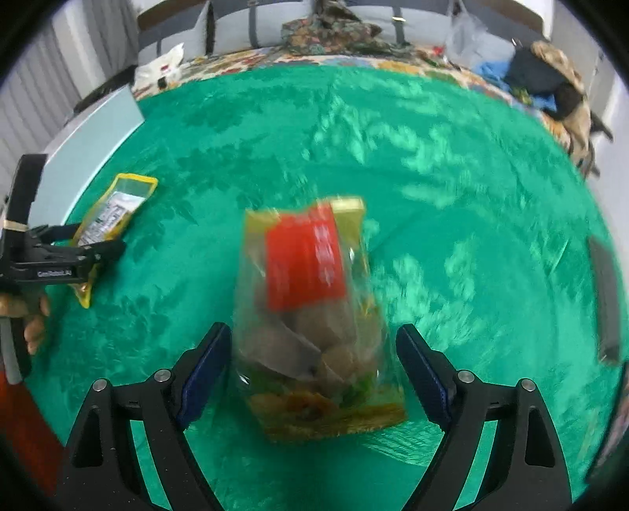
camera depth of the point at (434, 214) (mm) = 172
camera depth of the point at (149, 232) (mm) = 189
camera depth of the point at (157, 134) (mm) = 297
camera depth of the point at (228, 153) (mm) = 233
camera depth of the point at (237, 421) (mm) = 114
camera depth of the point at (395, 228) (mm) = 168
